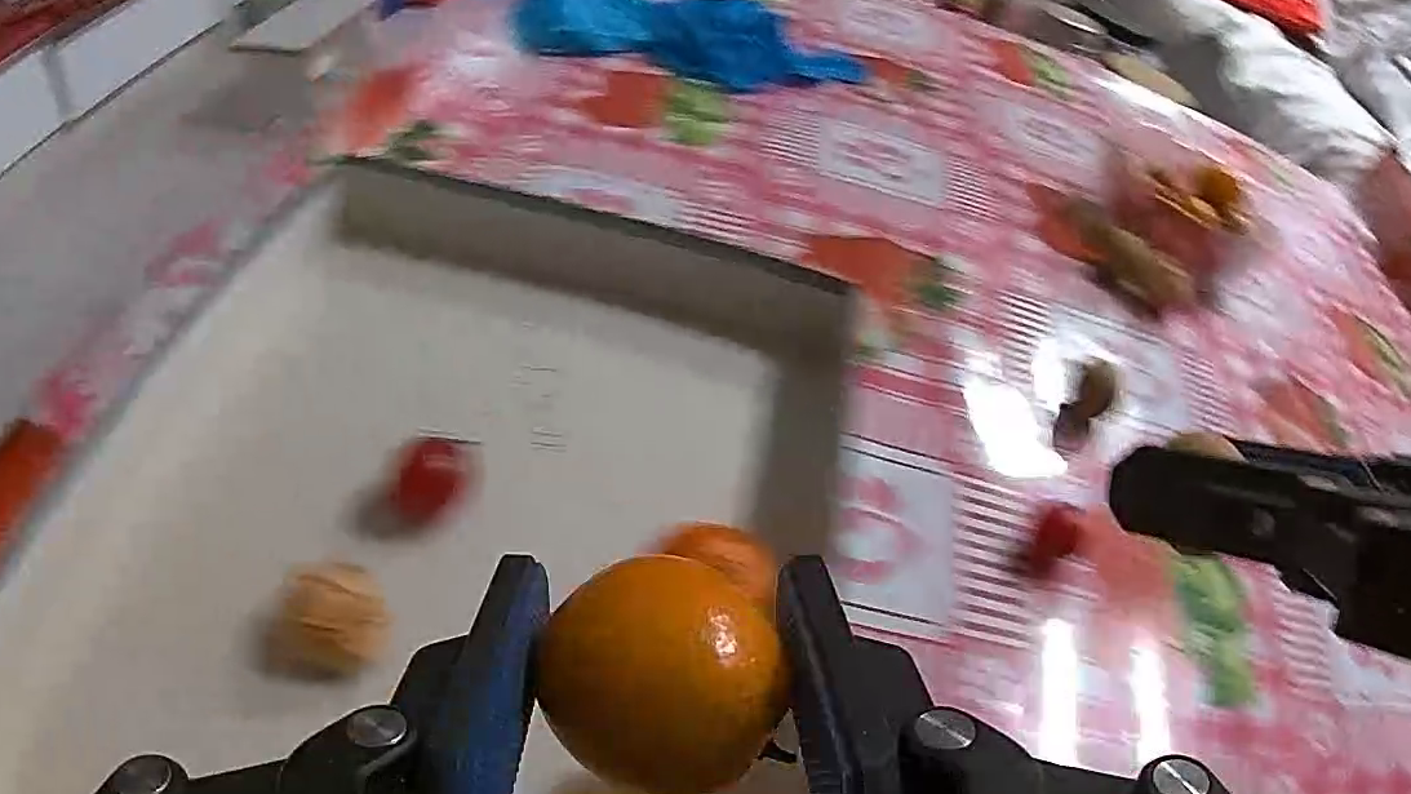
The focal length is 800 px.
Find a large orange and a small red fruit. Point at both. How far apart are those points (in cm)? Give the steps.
Large orange: pixel (665, 682), depth ≈ 9.4 cm
Small red fruit: pixel (435, 466), depth ≈ 21.4 cm
Gap in the image plane ≈ 6.4 cm
Depth gap = 21.4 - 9.4 = 12.0 cm
Distance = √(gap in the image plane² + depth gap²) = √(6.4² + 12.0²) = 13.6 cm
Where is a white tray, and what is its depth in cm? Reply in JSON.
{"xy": [637, 378], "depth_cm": 27.6}
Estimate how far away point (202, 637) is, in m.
0.185
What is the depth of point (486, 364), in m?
0.270
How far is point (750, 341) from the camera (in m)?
0.296
